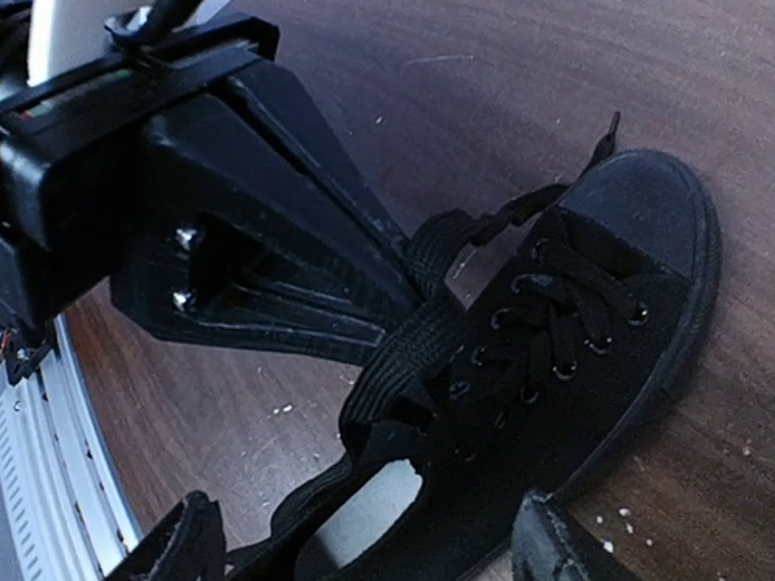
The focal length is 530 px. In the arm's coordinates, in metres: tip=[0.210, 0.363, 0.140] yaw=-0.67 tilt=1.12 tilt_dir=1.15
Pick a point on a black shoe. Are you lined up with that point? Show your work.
Black shoe: at (509, 395)
Where the gripper would land if lowered vertically: (483, 538)
Offset right in the picture ≈ 0.017 m
Offset up in the picture ≈ 0.046 m
Picture right, in the arm's axes = (cos(yaw), sin(yaw)) = (cos(-0.67), sin(-0.67)) = (0.784, -0.621)
Picture up, in the arm's axes = (-sin(yaw), cos(yaw)) = (0.621, 0.784)
Move = offset right × picture right + offset up × picture up = 0.017 × (0.784, -0.621) + 0.046 × (0.621, 0.784) = (0.042, 0.026) m
New position = tip + move = (0.210, 0.363) + (0.042, 0.026) = (0.252, 0.389) m
Length of the move = √(0.042² + 0.026²) = 0.049 m
Lined up (within 0.02 m)? 0.049 ≥ 0.02, so no
